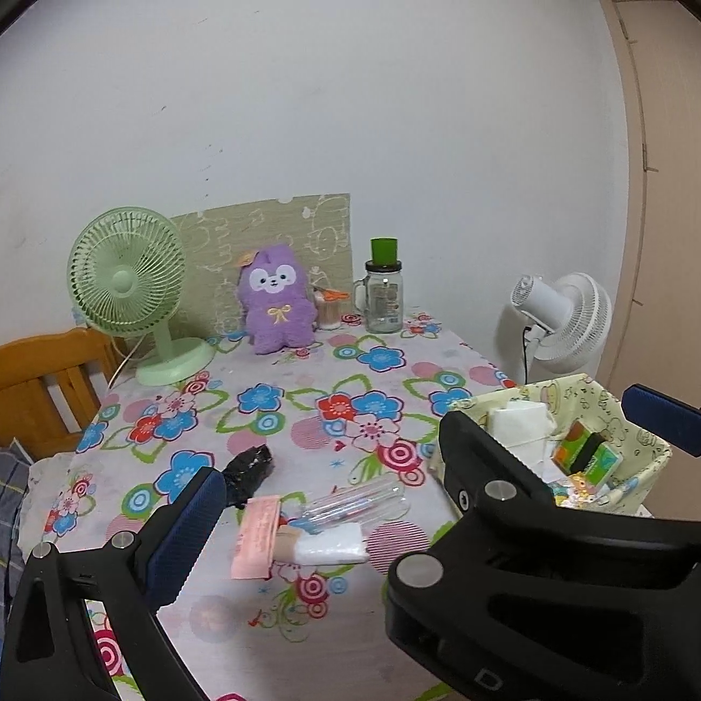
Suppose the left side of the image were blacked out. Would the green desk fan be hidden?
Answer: Yes.
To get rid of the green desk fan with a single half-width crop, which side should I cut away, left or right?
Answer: Left.
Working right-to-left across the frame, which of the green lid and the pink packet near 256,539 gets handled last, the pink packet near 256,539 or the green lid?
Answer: The pink packet.
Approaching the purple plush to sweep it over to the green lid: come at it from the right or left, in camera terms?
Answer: Left.
